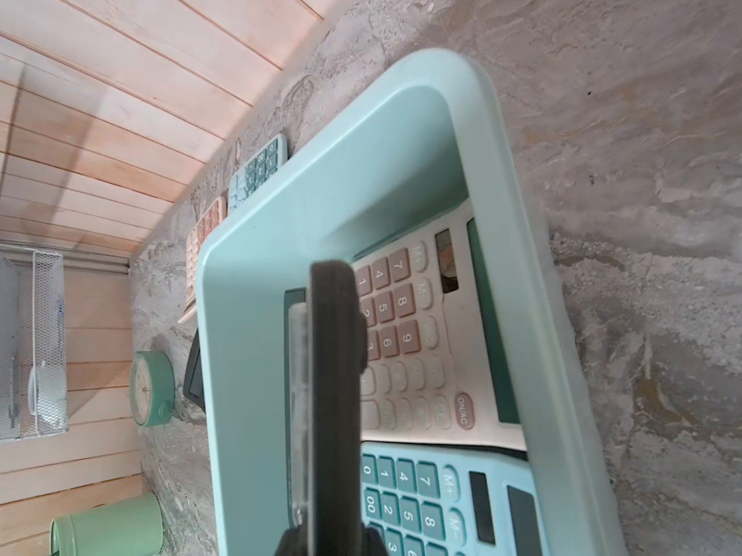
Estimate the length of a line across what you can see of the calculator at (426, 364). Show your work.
True size ≈ 12.0 cm
Edge pixels: (398, 236), (444, 443)
Apparent size = sqrt((444 - 398)^2 + (443 - 236)^2) = 212 px
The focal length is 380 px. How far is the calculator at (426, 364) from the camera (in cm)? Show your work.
Depth = focal length * true size / apparent size = 380 * 12.0 / 212 = 21.5 cm
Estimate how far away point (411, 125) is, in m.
0.163
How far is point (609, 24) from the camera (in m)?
0.221
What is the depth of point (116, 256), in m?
0.885
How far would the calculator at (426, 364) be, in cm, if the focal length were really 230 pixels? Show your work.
Depth = focal length * true size / apparent size = 230 * 12.0 / 212 = 13.0 cm
